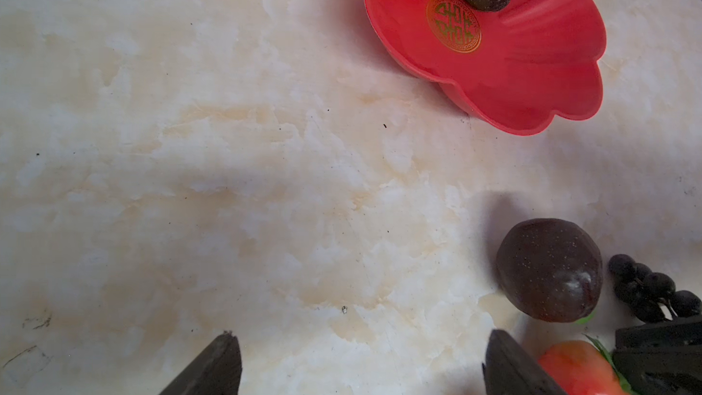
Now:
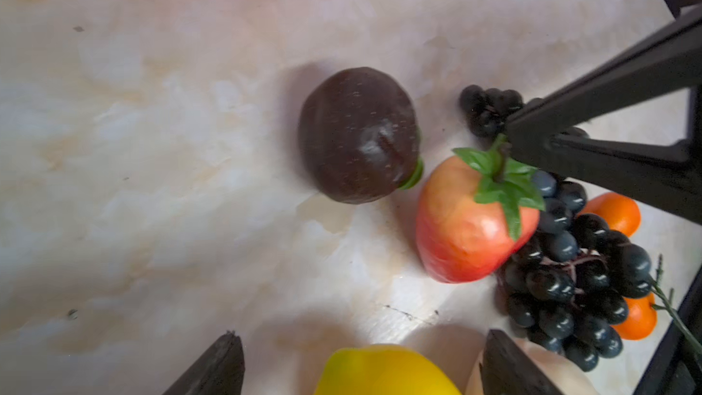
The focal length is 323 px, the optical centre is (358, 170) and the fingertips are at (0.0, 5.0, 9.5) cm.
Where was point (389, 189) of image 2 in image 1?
[570, 320]
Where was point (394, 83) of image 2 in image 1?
[595, 244]
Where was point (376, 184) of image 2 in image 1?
[566, 313]
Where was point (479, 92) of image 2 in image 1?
[631, 263]
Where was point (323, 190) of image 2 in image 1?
[512, 296]
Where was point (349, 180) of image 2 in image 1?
[548, 302]
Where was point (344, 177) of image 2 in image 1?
[545, 297]
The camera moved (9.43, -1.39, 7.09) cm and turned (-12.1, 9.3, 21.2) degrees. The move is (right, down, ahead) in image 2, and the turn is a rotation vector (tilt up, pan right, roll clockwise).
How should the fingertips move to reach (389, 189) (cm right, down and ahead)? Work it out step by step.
In image 1: (570, 320)
Lens distortion: small
Without the rotation = (570, 320) rotated by (12.1, -9.3, -21.2) degrees = (517, 171)
Shift in x = 517 - 389 = 128 px
Pixels from centre = 517 - 358 = 159 px
Depth = (focal length × move right - pixels from centre × move ahead) / shift = (323 × 9.43 - 159 × 7.09) / 128 = (3045.89 - 1127.31) / 128 = 1918.58 / 128 = 15.0 cm
Right of the camera = (x - centre x) × depth / focal length = (389 - 358) × 15.0 / 323 = 1.4 cm
Down from the camera = (y - centre y) × depth / focal length = (189 - 170) × 15.0 / 323 = 0.9 cm
From the fingertips = (right, down, depth) - fingertips = (1.4, 0.9, 15.0) - (0.0, 5.0, 9.5) = (1.4, -4.1, 5.5) cm
Between the fingers? no
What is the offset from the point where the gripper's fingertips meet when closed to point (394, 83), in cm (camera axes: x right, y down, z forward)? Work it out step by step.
In image 1: (595, 244)
Lens distortion: small
Without the rotation = (595, 244) rotated by (12.1, -9.3, -21.2) degrees = (521, 100)
Shift in x = 521 - 394 = 127 px
Pixels from centre = 521 - 358 = 163 px
Depth = (focal length × move right - pixels from centre × move ahead) / shift = (323 × 9.43 - 163 × 7.09) / 127 = (3045.89 - 1155.67) / 127 = 1890.22 / 127 = 14.9 cm
Right of the camera ≈ 1.7 cm
Down from the camera ≈ -3.8 cm
From the fingertips = (right, down, depth) - fingertips = (1.7, -3.8, 14.9) - (0.0, 5.0, 9.5) = (1.7, -8.8, 5.4) cm
Between the fingers? no
